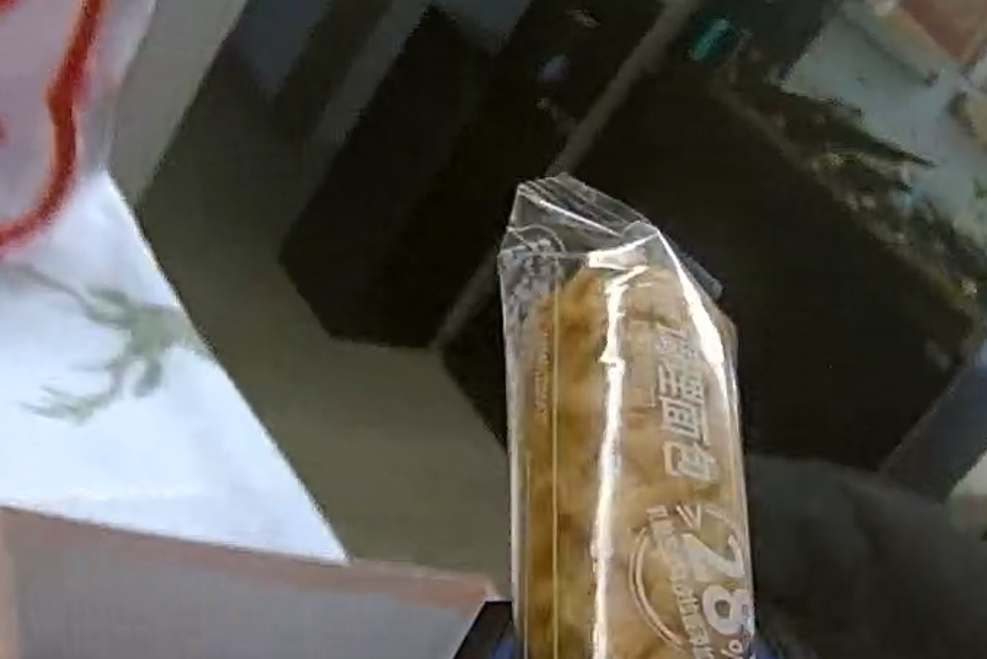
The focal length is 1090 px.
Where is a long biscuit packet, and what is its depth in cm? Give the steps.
Pixel: (625, 448)
Endpoints: (514, 556), (748, 548)
Apparent span = √((748 − 514)² + (556 − 548)²) = 234 px
Actual span ≈ 3.0 cm
Distance from the camera = focal length × actual span ÷ apparent span = 1090 × 3.0 ÷ 234 = 14.0 cm
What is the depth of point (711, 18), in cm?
217.2
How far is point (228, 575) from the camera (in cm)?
32.2
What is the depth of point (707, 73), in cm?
215.4
